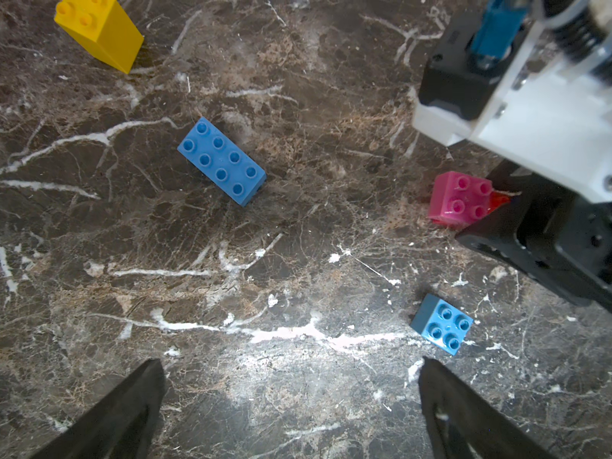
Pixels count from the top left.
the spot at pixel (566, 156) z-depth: 11.5 cm
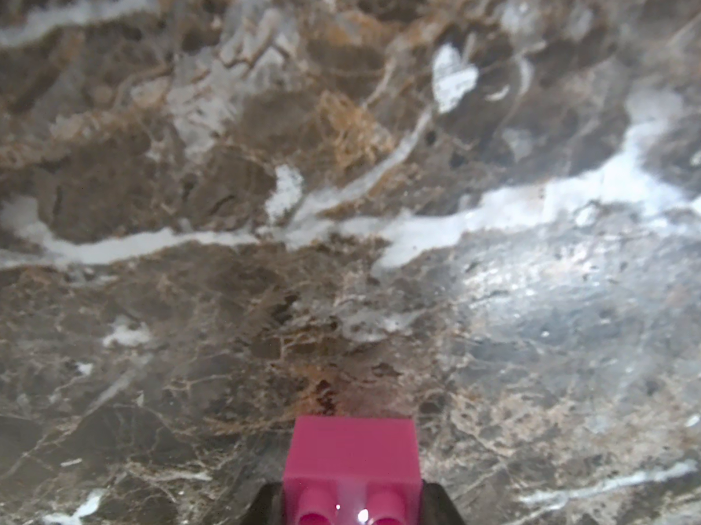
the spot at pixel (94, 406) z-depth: 10.5 cm
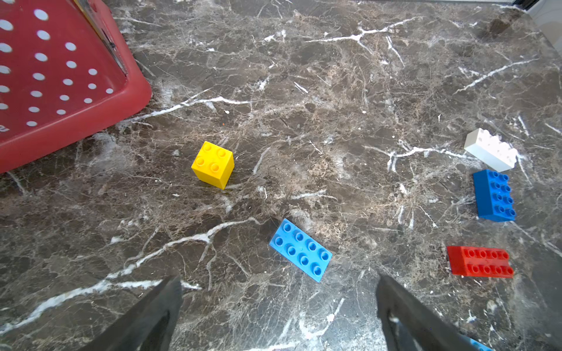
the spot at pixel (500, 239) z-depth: 27.3 cm
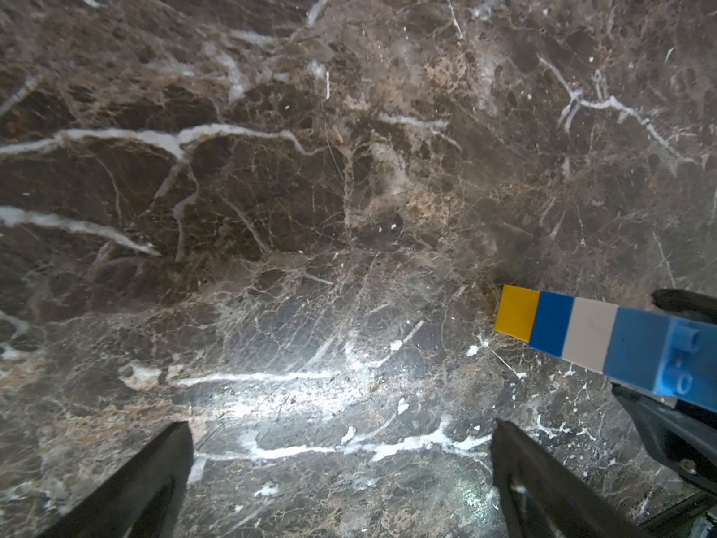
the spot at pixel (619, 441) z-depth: 31.1 cm
